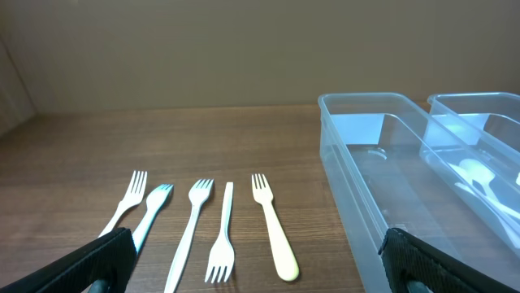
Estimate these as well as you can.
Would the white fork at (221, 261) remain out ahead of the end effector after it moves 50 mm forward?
Yes
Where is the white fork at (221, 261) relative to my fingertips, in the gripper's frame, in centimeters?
4.1 cm left / 15.6 cm down / 12.4 cm forward
